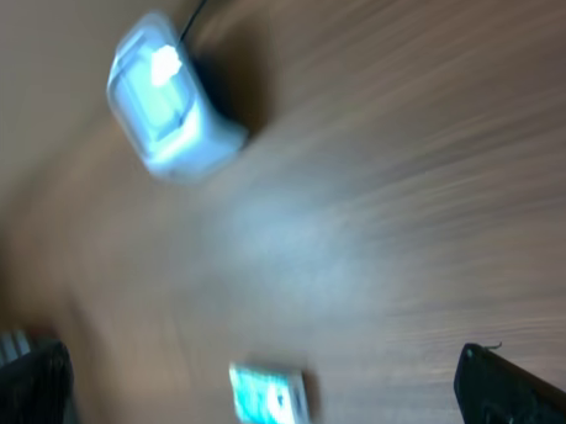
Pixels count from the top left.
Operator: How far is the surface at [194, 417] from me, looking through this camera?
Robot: That's 46.8 centimeters.
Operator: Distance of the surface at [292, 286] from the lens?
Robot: It's 37.2 centimeters away.
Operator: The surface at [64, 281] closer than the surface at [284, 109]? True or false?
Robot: false
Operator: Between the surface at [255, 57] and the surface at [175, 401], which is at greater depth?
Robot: The surface at [175, 401] is deeper.
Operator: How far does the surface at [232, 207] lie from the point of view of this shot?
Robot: Somewhere near 41.3 centimeters.
